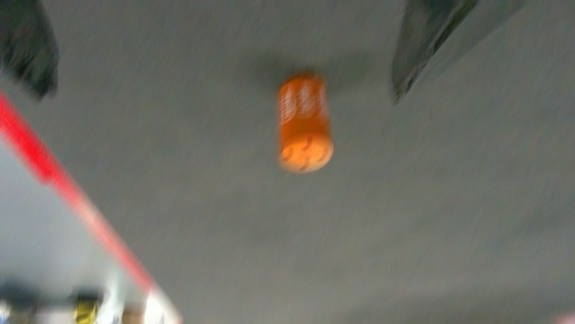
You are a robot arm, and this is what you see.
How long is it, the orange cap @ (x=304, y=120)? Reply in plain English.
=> The length of the orange cap @ (x=304, y=120) is about 3.4 inches.
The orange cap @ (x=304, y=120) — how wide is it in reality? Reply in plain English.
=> The width across the orange cap @ (x=304, y=120) works out to 1.7 inches.
